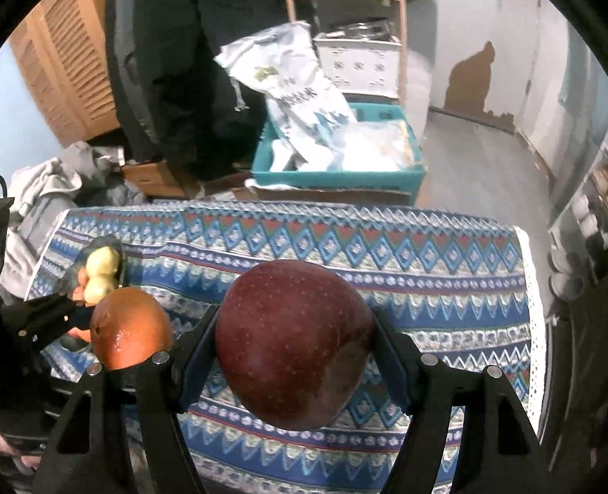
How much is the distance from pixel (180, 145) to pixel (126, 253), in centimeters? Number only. 31.3
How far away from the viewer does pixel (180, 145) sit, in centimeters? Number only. 53.3
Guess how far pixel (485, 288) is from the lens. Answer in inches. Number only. 10.7
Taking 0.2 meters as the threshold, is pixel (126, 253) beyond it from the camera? yes
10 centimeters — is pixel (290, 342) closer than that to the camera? yes
